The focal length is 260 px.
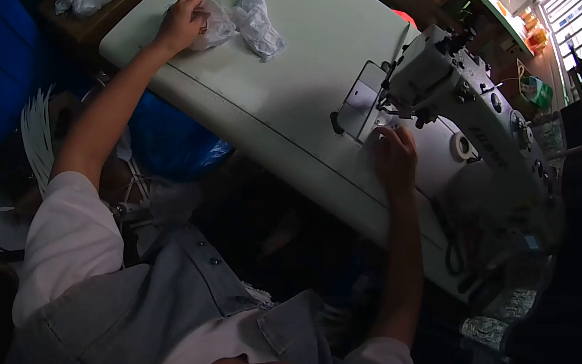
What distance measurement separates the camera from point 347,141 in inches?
18.15

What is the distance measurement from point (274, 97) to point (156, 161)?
773 millimetres

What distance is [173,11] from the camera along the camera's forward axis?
12.66 inches

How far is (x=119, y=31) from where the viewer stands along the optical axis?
383mm

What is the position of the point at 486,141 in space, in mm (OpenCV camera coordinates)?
(299, -50, 313)

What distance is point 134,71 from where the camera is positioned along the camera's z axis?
295mm

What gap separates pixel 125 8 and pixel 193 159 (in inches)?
24.92

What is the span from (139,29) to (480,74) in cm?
61.6

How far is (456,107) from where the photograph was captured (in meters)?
0.297

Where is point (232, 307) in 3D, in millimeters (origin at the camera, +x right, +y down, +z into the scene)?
(-57, 134, 251)

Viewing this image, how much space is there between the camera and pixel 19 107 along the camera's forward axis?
565 millimetres

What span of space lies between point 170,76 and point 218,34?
0.120 meters

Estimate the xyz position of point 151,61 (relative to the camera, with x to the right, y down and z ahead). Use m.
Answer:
(-0.199, -0.173, 0.313)

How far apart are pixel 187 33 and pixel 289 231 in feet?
1.618

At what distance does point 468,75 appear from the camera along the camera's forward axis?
10.63 inches

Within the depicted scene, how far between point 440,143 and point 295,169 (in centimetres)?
33.3

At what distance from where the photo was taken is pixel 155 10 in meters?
0.403

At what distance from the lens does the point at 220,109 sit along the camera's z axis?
0.422 meters
